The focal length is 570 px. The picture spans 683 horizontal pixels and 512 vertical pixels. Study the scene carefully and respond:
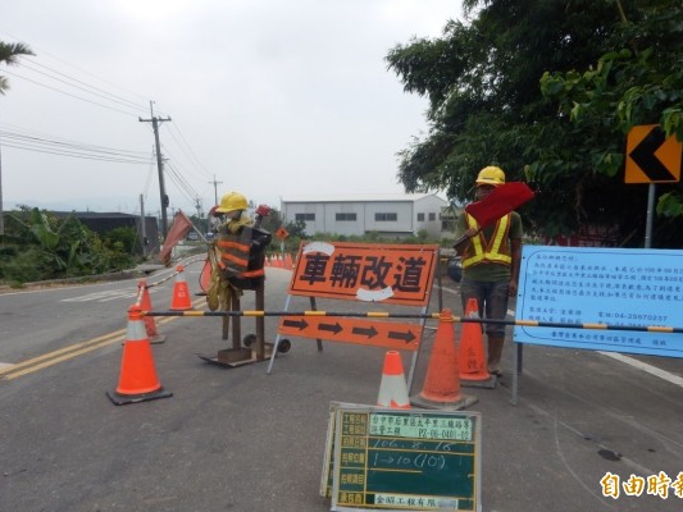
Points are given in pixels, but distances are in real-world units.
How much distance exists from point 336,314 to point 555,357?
318cm

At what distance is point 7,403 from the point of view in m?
5.05

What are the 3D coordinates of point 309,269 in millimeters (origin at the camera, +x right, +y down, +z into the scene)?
(-346, 145, 6135)

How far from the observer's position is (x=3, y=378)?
233 inches

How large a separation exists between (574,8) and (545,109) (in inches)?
81.6

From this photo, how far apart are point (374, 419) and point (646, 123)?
224 inches

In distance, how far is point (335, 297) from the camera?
5879 millimetres

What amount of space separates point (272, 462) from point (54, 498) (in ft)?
4.31

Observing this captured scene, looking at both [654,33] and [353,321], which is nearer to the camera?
[353,321]

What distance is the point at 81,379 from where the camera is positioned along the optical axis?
5.85 meters

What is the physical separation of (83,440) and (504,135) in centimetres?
995

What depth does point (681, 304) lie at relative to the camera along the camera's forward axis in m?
4.62

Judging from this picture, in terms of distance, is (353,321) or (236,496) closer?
(236,496)

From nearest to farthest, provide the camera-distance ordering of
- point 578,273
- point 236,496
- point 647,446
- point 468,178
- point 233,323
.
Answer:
point 236,496 → point 647,446 → point 578,273 → point 233,323 → point 468,178

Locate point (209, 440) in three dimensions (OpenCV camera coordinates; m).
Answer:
(-0.97, 1.36, 4.18)

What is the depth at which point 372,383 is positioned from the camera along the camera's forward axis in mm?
5675

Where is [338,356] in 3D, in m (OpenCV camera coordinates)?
(-0.03, 1.21, 6.88)

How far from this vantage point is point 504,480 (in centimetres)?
356

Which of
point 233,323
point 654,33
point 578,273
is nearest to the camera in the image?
point 578,273

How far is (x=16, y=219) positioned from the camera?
71.0ft

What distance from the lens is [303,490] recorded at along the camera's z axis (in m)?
3.41

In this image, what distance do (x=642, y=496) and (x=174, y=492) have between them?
2.79 m

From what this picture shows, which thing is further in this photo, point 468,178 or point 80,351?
point 468,178
